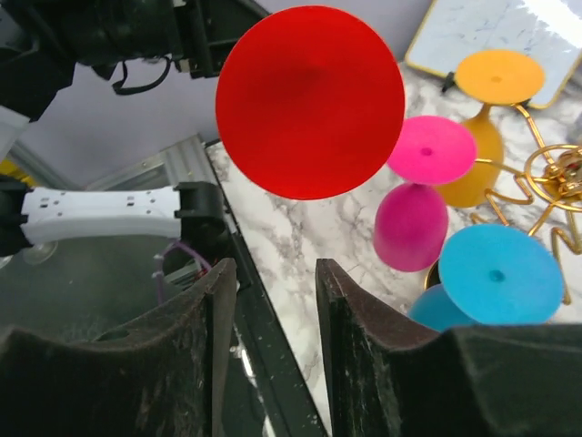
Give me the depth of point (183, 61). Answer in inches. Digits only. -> 10.5
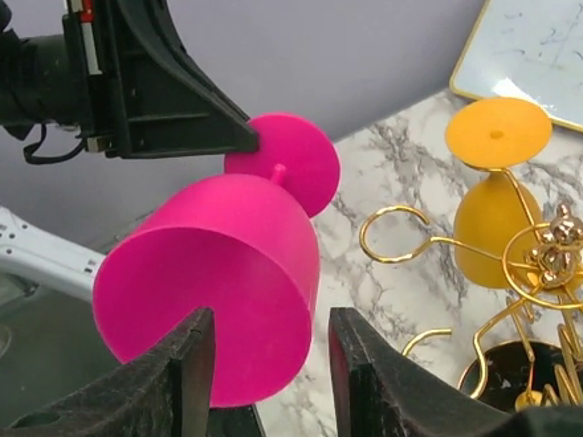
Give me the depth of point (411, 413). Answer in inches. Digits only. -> 2.8
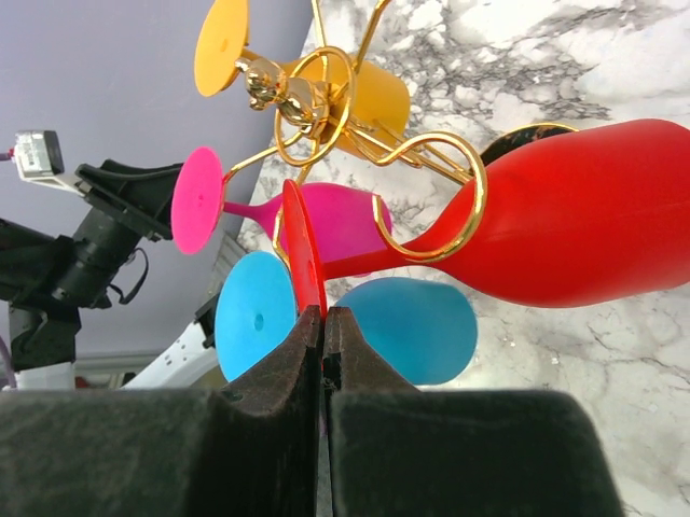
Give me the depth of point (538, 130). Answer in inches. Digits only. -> 16.5
